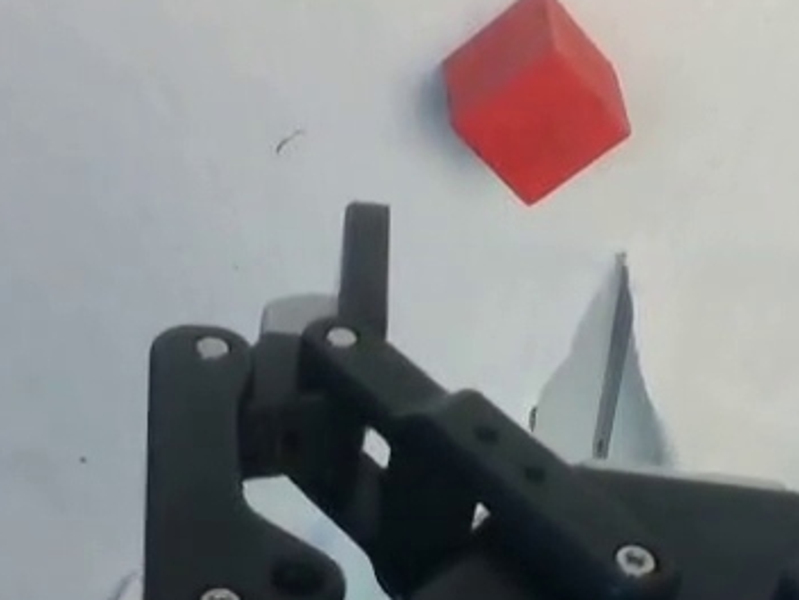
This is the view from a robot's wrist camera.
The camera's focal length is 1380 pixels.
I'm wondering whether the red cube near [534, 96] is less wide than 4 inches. Yep.
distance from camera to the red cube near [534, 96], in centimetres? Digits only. 50.3
